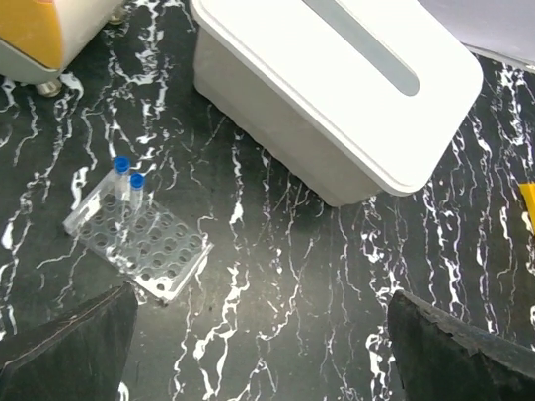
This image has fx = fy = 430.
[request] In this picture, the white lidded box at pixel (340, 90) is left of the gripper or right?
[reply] right
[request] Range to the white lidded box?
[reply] 41 cm
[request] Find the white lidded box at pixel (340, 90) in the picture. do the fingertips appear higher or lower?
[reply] lower
